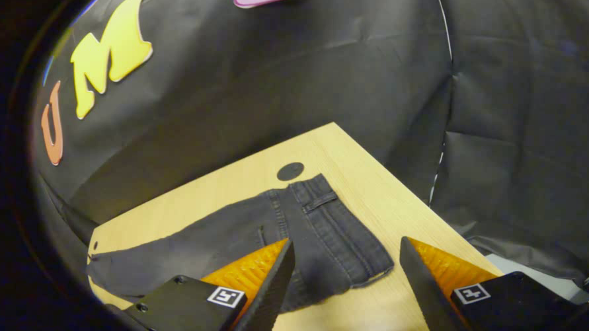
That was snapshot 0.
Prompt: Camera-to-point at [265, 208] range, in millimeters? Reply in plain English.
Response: I'd estimate 312mm.

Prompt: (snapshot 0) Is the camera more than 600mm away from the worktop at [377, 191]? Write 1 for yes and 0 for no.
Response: 0

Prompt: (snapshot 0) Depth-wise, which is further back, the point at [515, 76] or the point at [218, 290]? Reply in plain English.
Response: It would be the point at [515, 76].

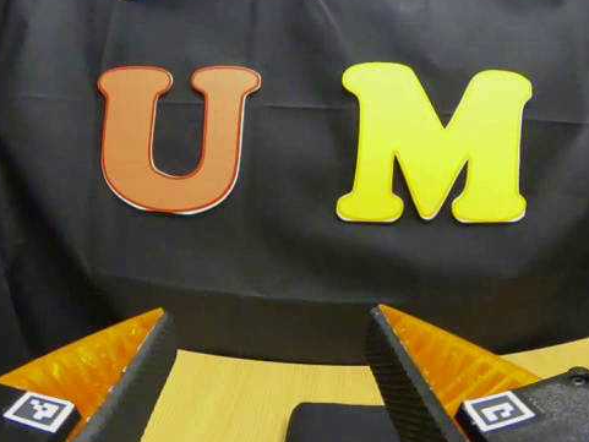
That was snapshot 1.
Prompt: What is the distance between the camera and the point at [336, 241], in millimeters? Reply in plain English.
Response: That's 647mm.

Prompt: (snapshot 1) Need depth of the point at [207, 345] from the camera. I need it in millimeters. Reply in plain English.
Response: It's roughly 720mm from the lens.

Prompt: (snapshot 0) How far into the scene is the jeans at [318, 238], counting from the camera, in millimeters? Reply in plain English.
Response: I'd say 231mm.

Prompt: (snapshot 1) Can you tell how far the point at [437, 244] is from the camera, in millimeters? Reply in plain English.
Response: Somewhere near 642mm.

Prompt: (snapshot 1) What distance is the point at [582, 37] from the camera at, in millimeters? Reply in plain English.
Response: 523mm, roughly.

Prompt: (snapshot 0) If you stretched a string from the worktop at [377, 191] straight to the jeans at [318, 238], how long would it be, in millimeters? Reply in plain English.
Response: Estimated: 102mm.

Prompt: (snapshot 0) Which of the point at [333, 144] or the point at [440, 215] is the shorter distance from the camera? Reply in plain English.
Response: The point at [333, 144], I think.

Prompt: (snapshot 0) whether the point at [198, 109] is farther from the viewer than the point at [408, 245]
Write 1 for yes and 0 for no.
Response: 1

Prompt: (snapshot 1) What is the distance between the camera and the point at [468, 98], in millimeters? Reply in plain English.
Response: I'd say 585mm.

